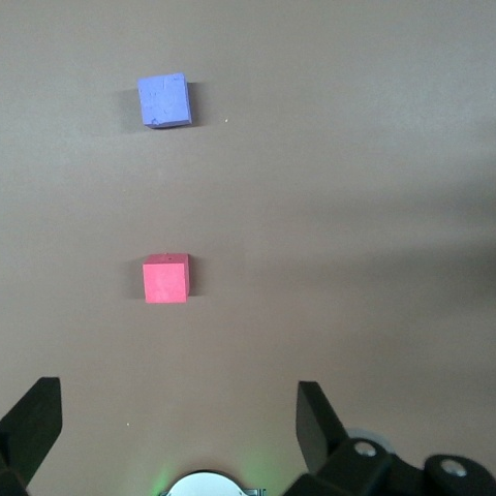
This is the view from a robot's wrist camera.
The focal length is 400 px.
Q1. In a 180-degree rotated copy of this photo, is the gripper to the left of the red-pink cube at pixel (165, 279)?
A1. Yes.

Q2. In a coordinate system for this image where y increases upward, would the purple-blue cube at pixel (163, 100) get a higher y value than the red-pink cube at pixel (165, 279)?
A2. Yes.

